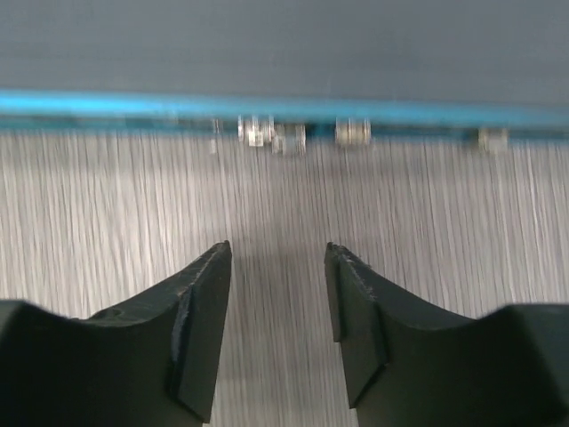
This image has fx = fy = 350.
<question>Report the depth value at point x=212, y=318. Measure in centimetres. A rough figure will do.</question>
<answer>11 cm.</answer>
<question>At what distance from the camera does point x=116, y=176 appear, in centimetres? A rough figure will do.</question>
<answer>16 cm.</answer>
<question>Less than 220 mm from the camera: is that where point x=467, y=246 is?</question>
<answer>Yes.</answer>
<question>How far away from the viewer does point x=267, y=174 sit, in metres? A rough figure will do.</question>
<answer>0.17 m.</answer>
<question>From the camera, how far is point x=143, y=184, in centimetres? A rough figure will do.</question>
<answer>16 cm.</answer>
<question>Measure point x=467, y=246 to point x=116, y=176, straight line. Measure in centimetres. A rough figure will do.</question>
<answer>17 cm.</answer>
